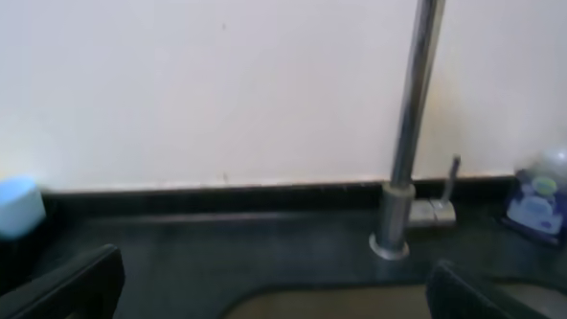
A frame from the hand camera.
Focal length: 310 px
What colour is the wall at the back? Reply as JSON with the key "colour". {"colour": "white"}
Tell me how far it is between the tall tap at (413, 109) and the metal faucet at (410, 128). ~0.9 inches
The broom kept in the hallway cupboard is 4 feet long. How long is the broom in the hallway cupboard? The broom in the hallway cupboard is 4 feet long.
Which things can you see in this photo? I can see a metal faucet, a dark countertop, part of a sink, a wall, a light blue object on the left, a purple and clear container on the right, and two dark gripper fingers.
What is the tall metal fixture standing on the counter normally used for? It is normally used to supply running water at a sink.
Between the blue cup at (6, 207) and the plain white wall at (210, 71), how far is it? ~13.1 inches
Is the tall tap at (413, 109) in excess of 9 inches from the lens? Write 1 for yes and 0 for no. 1
